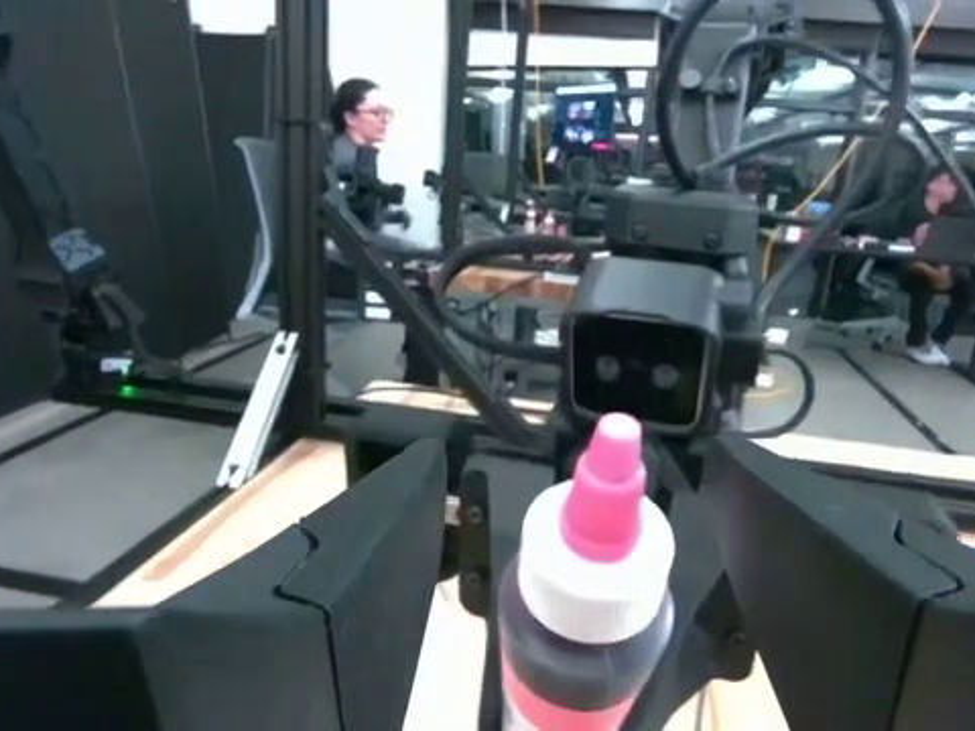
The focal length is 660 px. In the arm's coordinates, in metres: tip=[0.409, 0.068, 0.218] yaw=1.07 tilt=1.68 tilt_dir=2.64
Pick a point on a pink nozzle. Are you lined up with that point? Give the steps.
Pink nozzle: at (608, 490)
Going straight down, the gripper lands at: (595, 471)
Offset right in the picture ~ 0.001 m
Offset up in the picture ~ -0.004 m
Picture right, in the arm's axes = (cos(yaw), sin(yaw)) = (cos(1.07), sin(1.07)) = (0.480, 0.877)
Picture up, in the arm's axes = (-sin(yaw), cos(yaw)) = (-0.877, 0.480)
Move = offset right * picture right + offset up * picture up = 0.001 * (0.480, 0.877) + (-0.004) * (-0.877, 0.480) = (0.004, -0.001) m
New position = tip + move = (0.409, 0.068) + (0.004, -0.001) = (0.413, 0.067) m
Length of the move = sqrt(0.004**2 + (-0.001)**2) = 0.004 m
Lined up (within 0.02 m)? 0.004 < 0.02, so yes
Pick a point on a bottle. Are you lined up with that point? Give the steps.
Bottle: at (586, 606)
Going straight down, the gripper lands at: (595, 471)
Offset right in the picture ~ -0.001 m
Offset up in the picture ~ -0.006 m
Picture right, in the arm's axes = (cos(yaw), sin(yaw)) = (cos(1.07), sin(1.07)) = (0.480, 0.877)
Picture up, in the arm's axes = (-sin(yaw), cos(yaw)) = (-0.877, 0.480)
Move = offset right * picture right + offset up * picture up = -0.001 * (0.480, 0.877) + (-0.006) * (-0.877, 0.480) = (0.005, -0.004) m
New position = tip + move = (0.409, 0.068) + (0.005, -0.004) = (0.414, 0.064) m
Length of the move = sqrt(0.005**2 + (-0.004)**2) = 0.006 m
Lined up (within 0.02 m)? 0.006 < 0.02, so yes
